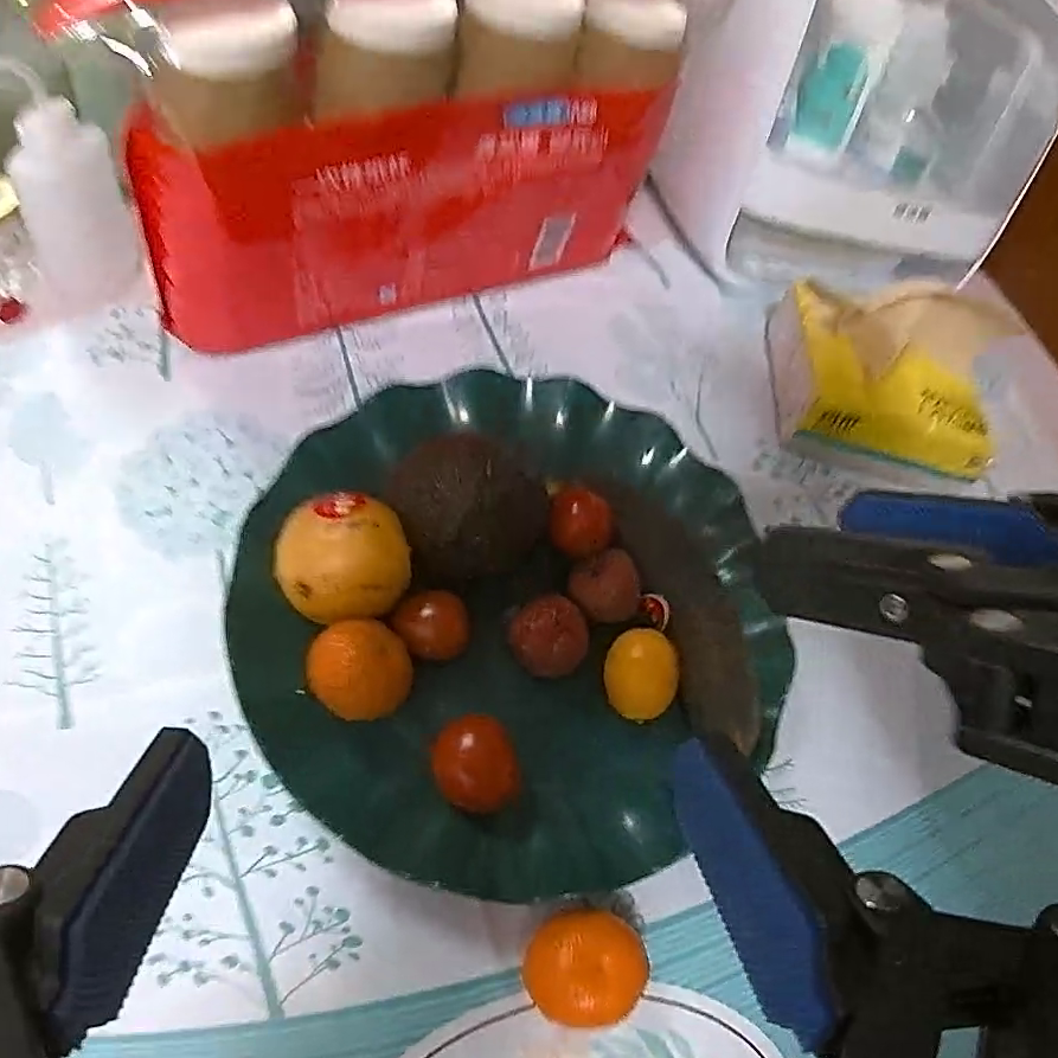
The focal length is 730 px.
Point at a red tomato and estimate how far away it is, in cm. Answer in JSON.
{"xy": [474, 761], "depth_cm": 25.9}
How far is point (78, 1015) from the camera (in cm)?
6.3
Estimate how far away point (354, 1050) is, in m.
0.228
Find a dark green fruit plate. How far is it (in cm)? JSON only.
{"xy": [592, 820], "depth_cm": 27.0}
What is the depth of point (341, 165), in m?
0.283
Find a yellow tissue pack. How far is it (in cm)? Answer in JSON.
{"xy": [876, 376], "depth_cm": 33.4}
